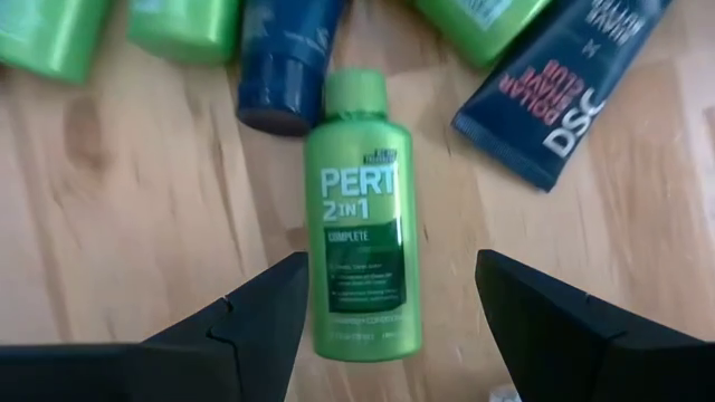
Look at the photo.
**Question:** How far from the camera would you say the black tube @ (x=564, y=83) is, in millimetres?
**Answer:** 122mm or so.

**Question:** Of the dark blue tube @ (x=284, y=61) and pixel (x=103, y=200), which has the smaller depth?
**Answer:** The dark blue tube @ (x=284, y=61) is closer.

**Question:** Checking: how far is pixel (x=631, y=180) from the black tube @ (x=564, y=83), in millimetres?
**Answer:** approx 47mm

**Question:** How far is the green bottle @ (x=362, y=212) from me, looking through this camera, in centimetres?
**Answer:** Its depth is about 11.4cm.

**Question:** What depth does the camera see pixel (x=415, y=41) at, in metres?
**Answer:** Roughly 0.140m from the viewpoint.

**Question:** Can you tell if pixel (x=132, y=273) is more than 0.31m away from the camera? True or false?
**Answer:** false

